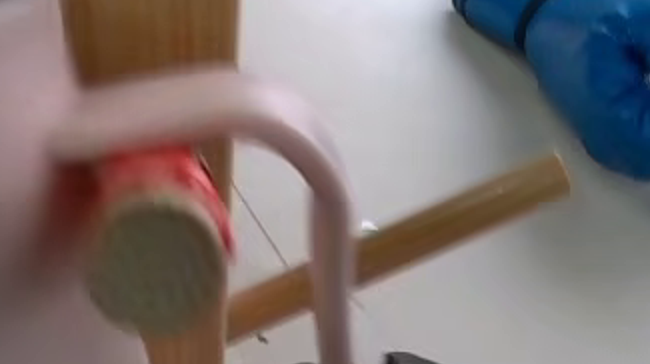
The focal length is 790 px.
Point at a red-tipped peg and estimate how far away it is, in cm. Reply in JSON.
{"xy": [153, 247], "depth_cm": 7.2}
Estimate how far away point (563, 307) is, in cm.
31.7
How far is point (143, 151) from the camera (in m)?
0.074
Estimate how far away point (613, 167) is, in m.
0.393
